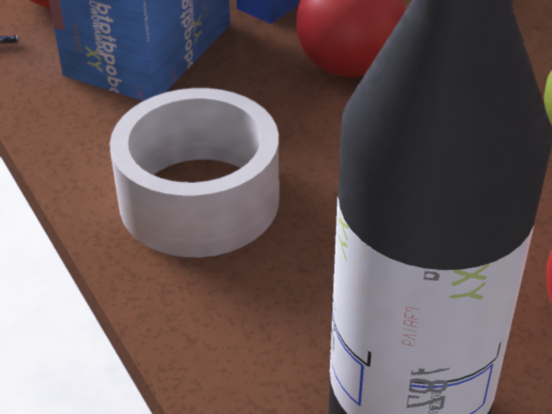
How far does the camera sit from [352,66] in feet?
2.219

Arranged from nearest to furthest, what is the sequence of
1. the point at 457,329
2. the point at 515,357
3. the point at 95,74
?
the point at 457,329 → the point at 515,357 → the point at 95,74

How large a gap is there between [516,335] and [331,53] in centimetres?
23.3

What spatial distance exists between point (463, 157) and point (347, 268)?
8.1 cm

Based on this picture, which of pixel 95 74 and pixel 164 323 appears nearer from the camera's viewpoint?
pixel 164 323

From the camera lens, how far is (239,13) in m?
0.768

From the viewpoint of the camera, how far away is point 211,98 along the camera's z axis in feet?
2.005

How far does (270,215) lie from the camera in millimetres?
596

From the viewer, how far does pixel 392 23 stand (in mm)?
667

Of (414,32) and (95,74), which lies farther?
(95,74)

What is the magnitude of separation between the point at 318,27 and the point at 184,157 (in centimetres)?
12.4

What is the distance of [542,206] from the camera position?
61.0cm

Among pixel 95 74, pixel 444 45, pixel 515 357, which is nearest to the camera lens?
pixel 444 45

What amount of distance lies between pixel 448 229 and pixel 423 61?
0.061 metres

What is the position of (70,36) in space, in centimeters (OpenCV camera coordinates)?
(-13.7, -11.4, 68.1)

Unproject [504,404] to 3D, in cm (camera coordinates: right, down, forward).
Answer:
(11.3, 9.8, 50.6)

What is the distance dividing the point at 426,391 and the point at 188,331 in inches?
6.52

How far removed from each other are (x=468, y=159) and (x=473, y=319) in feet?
0.258

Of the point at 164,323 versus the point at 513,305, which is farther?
the point at 164,323

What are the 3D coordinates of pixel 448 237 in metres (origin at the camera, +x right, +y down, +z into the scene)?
(0.060, 0.011, 0.356)

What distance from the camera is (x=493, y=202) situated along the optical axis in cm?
34.7

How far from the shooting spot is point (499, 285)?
0.383 meters

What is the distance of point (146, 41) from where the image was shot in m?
0.651
